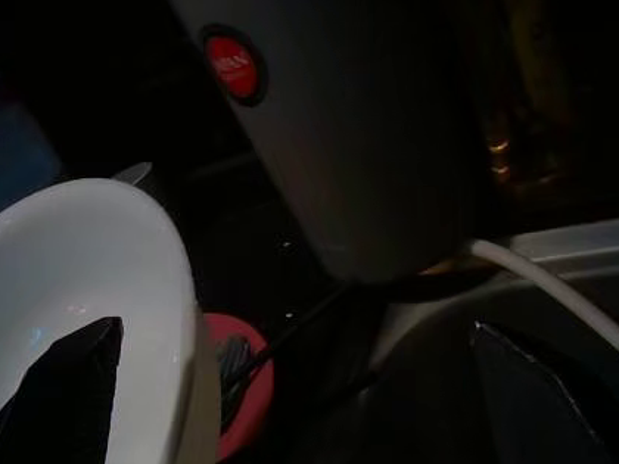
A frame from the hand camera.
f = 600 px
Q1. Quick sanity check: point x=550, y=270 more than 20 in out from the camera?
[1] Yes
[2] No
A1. [2] No

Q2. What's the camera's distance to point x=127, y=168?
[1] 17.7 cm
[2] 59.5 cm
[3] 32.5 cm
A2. [2] 59.5 cm

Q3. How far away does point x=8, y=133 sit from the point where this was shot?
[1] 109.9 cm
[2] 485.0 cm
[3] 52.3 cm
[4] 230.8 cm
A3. [3] 52.3 cm

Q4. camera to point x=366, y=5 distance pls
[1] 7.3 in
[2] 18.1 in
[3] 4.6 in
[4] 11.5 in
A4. [4] 11.5 in

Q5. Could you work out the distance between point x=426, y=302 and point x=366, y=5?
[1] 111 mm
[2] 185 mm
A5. [2] 185 mm

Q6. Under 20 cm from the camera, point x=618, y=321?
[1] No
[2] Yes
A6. [1] No

